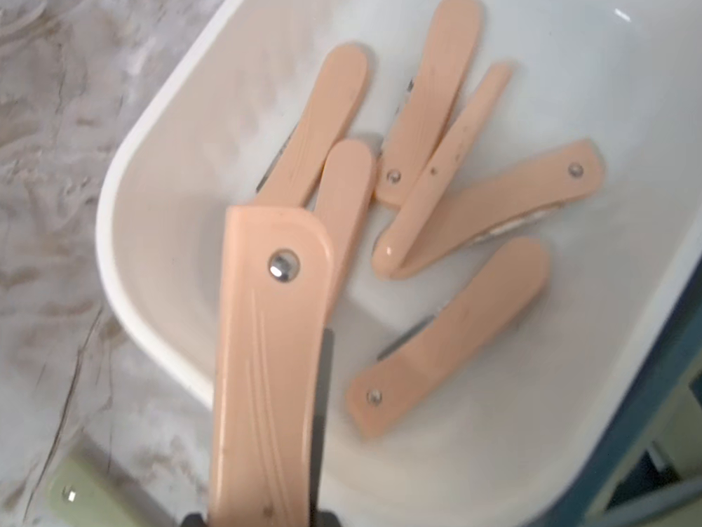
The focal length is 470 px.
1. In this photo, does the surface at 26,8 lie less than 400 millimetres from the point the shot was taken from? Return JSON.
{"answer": true}
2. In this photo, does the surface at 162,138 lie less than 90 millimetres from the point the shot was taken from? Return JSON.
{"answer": false}
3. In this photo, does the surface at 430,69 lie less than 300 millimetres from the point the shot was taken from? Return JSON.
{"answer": true}
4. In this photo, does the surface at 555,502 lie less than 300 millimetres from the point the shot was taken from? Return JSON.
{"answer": true}
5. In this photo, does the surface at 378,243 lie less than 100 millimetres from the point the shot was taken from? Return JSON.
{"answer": false}
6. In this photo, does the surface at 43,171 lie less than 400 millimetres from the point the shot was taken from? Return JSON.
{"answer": true}
